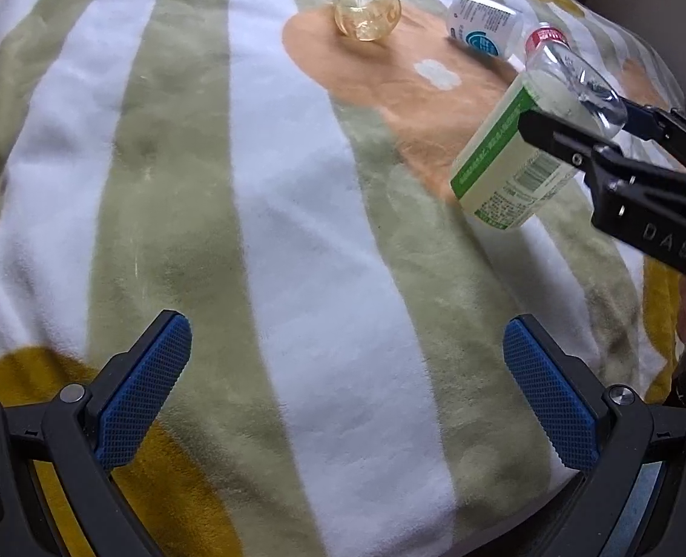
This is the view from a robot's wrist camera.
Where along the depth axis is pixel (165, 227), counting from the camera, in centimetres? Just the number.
16.0
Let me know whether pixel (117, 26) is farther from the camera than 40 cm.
nope
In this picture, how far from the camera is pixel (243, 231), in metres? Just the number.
0.172
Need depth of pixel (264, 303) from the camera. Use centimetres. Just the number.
16.2
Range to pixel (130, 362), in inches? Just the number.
3.3
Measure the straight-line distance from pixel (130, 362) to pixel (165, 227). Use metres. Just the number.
0.093
